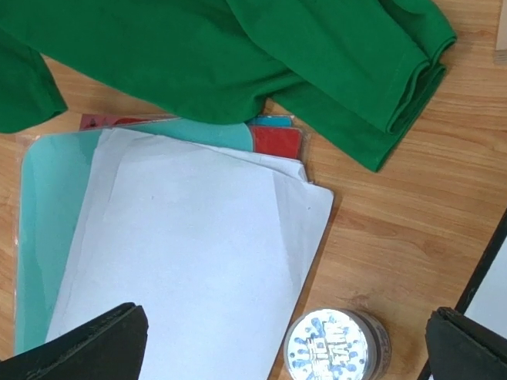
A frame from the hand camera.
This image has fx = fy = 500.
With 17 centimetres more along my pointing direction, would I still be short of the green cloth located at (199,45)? yes
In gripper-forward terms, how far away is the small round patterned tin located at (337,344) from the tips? 9.2 centimetres
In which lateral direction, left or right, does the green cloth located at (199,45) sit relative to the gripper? left
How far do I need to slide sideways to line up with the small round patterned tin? right by 3.7 centimetres
